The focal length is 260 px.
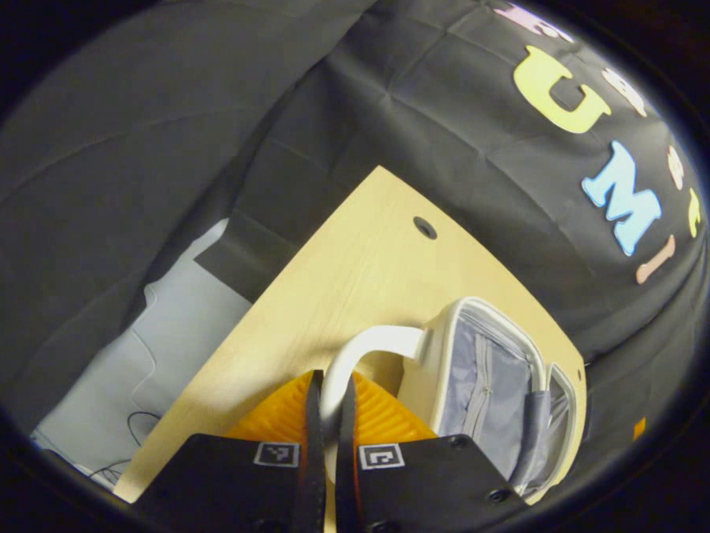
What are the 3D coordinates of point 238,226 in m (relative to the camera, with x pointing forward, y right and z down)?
(1.100, -0.552, -0.219)

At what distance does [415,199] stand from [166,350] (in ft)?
3.646

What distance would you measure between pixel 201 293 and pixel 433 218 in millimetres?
1029

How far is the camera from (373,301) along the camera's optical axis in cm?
29.7

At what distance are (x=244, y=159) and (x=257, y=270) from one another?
65.6 centimetres

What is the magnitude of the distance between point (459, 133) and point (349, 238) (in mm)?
617

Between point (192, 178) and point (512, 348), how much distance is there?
0.880m

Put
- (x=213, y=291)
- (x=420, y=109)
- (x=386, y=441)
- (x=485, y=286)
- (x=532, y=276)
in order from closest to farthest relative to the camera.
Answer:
(x=386, y=441)
(x=485, y=286)
(x=420, y=109)
(x=532, y=276)
(x=213, y=291)

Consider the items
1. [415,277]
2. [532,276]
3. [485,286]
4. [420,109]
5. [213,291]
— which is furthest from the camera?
[213,291]

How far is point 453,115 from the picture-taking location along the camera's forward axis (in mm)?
611

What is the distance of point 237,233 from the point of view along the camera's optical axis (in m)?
1.125

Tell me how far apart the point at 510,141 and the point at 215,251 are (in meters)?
1.378

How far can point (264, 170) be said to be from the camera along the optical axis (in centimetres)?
91.3

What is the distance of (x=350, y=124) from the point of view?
0.726 m

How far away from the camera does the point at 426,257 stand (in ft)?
1.428

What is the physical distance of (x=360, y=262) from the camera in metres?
0.331

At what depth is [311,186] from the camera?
2.960ft

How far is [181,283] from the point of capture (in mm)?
969

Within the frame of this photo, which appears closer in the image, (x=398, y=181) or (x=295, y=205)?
(x=398, y=181)

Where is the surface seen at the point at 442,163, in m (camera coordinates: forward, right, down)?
(0.721, 0.287, -0.372)

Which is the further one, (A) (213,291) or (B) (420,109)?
(A) (213,291)

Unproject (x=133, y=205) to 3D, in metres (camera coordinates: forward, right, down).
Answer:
(0.451, -0.569, -0.187)
